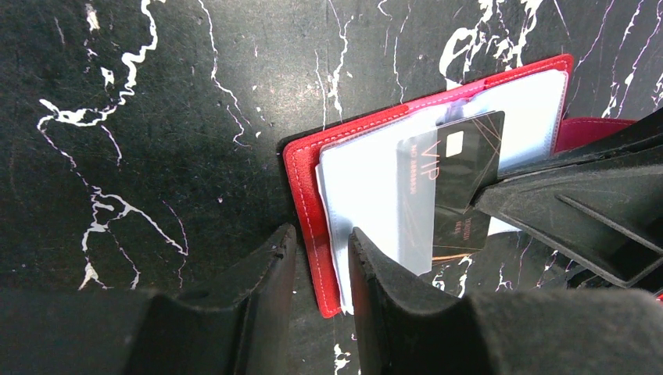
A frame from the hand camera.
Report fingertip-to-red card holder seen at column 302, row 148 range.
Answer: 3.9 centimetres
